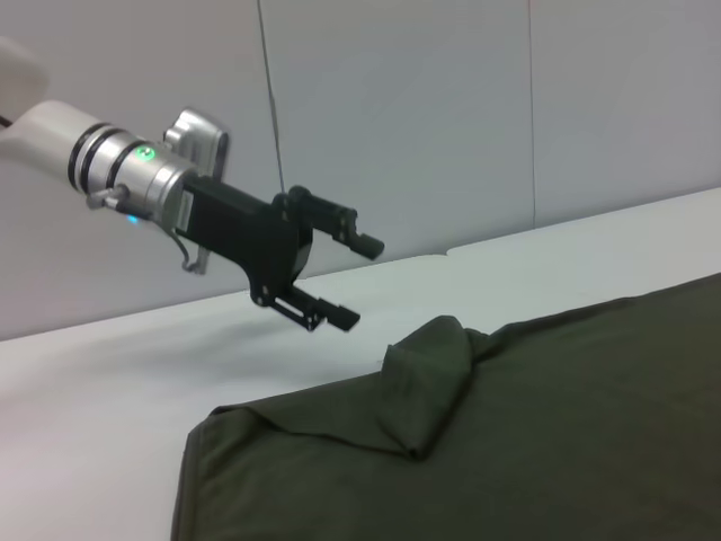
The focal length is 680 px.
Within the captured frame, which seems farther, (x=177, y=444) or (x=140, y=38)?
(x=140, y=38)

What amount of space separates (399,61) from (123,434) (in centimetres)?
58.1

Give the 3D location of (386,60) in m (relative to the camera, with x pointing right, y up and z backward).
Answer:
(0.025, 0.268, -0.864)

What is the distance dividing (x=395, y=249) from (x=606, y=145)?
0.387m

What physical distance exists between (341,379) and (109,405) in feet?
0.604

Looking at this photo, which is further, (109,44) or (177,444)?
(109,44)

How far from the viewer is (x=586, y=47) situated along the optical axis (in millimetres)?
997

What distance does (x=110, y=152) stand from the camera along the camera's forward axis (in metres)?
0.508

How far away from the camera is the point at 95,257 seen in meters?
0.758

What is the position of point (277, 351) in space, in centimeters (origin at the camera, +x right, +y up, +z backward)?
(-8.2, -7.2, -62.6)

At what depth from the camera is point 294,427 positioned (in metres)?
0.457

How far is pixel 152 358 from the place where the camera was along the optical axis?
636mm

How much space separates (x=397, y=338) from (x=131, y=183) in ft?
0.871

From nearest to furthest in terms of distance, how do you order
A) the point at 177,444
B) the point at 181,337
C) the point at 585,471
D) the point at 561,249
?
the point at 585,471 → the point at 177,444 → the point at 181,337 → the point at 561,249

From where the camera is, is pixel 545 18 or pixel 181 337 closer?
pixel 181 337

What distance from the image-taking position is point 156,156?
1.692 ft

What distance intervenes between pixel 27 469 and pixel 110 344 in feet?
0.790

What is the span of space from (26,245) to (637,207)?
0.875 meters

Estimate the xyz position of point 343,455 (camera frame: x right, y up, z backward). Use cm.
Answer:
(-1.5, -11.3, -42.0)

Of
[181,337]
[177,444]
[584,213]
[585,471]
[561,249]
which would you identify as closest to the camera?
[585,471]

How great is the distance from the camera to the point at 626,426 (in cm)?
41.8

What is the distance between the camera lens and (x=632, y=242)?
0.876m

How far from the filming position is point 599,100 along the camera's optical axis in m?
1.029
